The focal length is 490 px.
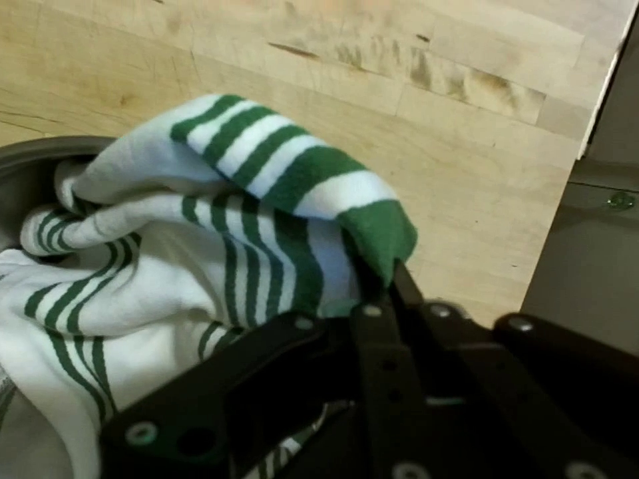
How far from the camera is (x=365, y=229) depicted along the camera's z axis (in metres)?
0.139

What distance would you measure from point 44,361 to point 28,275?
4.4 centimetres

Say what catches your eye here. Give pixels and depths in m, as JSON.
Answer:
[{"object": "towel", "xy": [156, 283], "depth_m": 0.198}]

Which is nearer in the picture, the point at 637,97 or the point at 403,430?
the point at 403,430

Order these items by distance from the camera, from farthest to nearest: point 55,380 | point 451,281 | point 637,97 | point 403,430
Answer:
point 637,97, point 451,281, point 55,380, point 403,430

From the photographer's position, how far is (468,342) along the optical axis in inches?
4.39

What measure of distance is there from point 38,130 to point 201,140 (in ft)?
0.644

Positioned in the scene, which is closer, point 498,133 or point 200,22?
point 200,22

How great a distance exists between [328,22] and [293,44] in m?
0.027

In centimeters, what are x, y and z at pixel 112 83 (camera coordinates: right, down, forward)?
(-12.6, -9.5, 29.0)

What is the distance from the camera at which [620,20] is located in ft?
1.230

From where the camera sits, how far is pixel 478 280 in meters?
0.394

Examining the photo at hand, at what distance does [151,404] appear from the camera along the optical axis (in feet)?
0.297

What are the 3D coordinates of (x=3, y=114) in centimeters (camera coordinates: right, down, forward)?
(-18.7, -7.4, 27.7)

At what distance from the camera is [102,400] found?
0.740 ft

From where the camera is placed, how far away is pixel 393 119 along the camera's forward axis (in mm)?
345

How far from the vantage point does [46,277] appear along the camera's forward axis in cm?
23.3

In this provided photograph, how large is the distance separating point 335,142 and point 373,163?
3.3 centimetres
